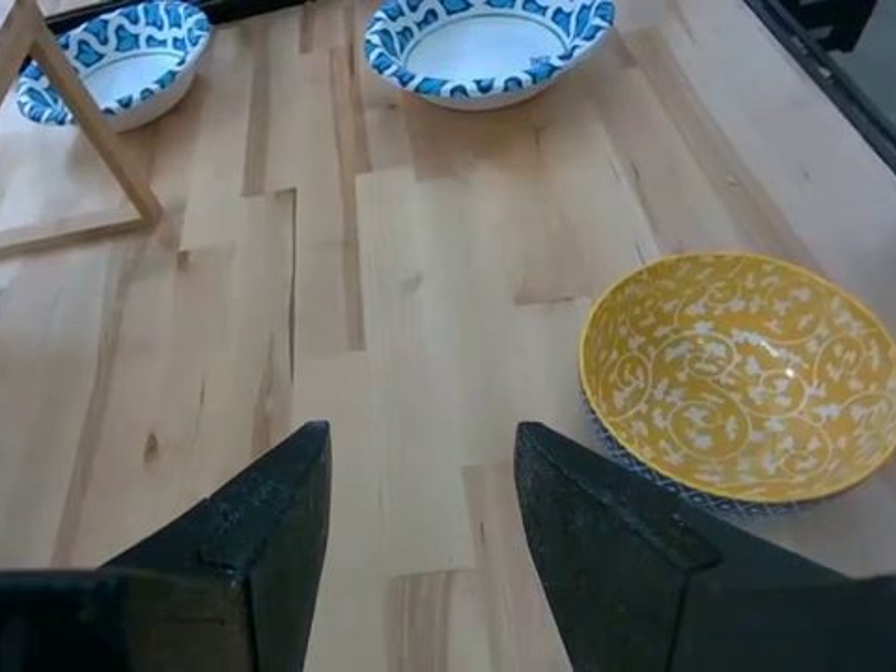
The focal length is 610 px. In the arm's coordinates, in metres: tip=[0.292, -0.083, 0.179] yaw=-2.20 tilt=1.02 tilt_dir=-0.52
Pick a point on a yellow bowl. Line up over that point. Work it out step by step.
Yellow bowl: at (743, 376)
Going straight down, the gripper lands at: (469, 652)
Gap right in the image ≈ 0.143 m
Gap up in the image ≈ 0.113 m
Image right, in the arm's axes = (cos(yaw), sin(yaw)) = (cos(-2.20), sin(-2.20)) = (-0.589, -0.808)
Image up, in the arm's axes = (-sin(yaw), cos(yaw)) = (0.808, -0.589)
Move = gap right * image right + gap up * image up = 0.143 * (-0.589, -0.808) + 0.113 * (0.808, -0.589) = (0.007, -0.182) m
Goal = tip + move = (0.292, -0.083) + (0.007, -0.182) = (0.299, -0.265) m
Length of the move = sqrt(0.007^2 + (-0.182)^2) = 0.182 m
Lined up before moving (within 0.02 m)? 0.182 >= 0.02, so no
